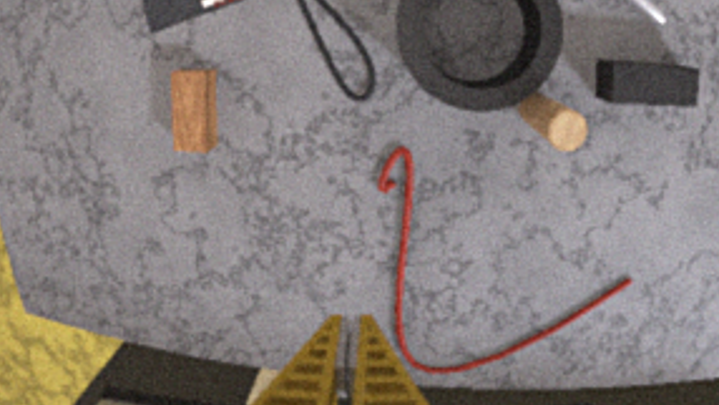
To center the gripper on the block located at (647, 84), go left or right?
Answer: Hmm, right.
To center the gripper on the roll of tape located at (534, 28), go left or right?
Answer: Hmm, right.
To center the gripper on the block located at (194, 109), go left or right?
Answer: Hmm, left.
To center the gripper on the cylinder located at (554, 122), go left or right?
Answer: Hmm, right.
